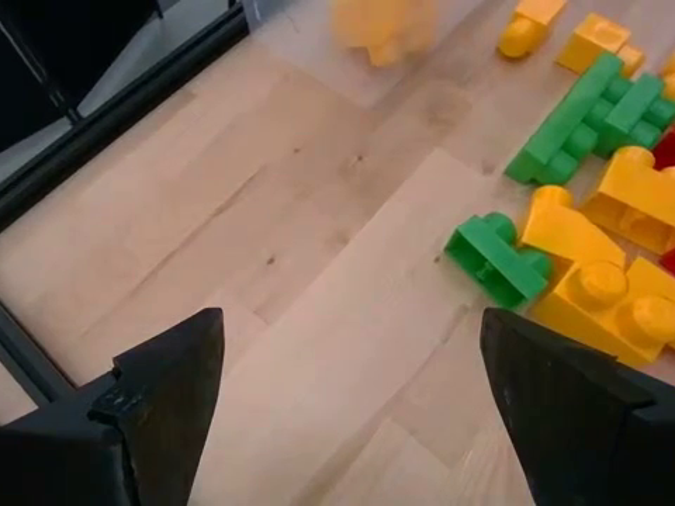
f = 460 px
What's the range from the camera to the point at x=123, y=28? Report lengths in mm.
Approx. 1543 millimetres.
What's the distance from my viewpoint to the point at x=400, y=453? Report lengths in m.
Approx. 0.274 metres.
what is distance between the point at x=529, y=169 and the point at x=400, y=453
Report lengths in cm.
Approx. 21.9 centimetres.
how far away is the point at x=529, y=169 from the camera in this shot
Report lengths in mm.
Approx. 344 millimetres.
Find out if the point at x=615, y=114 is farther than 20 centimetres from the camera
Yes.
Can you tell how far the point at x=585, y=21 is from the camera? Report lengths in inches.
Approx. 15.8 inches.
